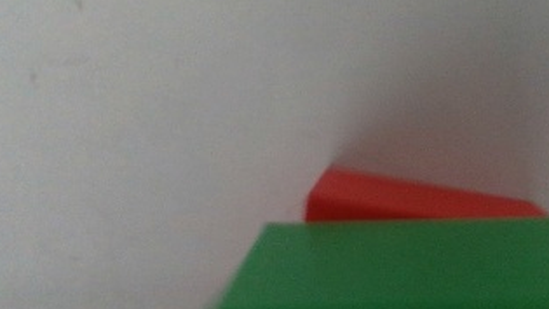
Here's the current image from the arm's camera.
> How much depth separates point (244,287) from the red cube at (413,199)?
7.4 centimeters.
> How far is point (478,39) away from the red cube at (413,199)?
3.9 centimeters.
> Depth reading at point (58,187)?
18.6 centimeters.
